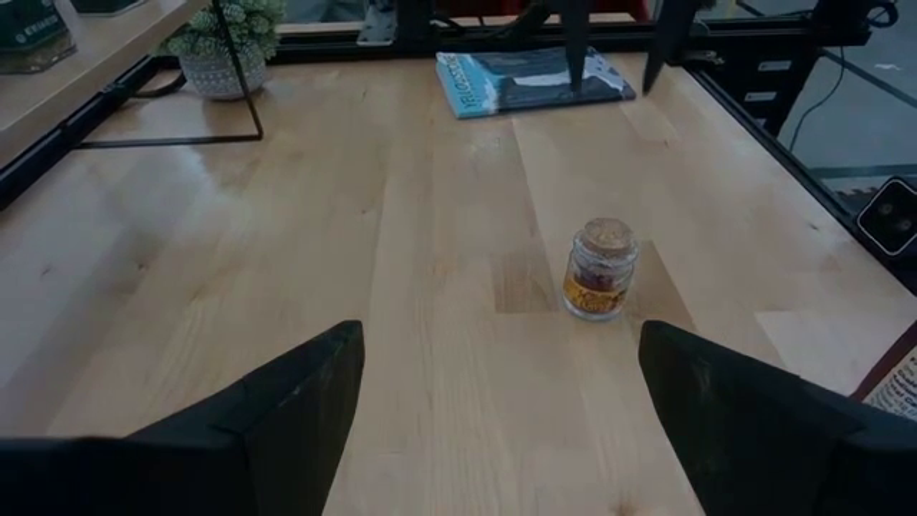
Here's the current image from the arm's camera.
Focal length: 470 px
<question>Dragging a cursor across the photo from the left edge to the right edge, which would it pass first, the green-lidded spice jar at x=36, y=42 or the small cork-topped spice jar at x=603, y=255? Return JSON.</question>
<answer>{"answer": "the green-lidded spice jar"}</answer>
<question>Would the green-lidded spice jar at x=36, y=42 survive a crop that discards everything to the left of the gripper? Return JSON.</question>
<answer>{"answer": "no"}</answer>
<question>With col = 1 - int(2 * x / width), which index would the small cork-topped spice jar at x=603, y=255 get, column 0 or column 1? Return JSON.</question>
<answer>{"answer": "column 0"}</answer>
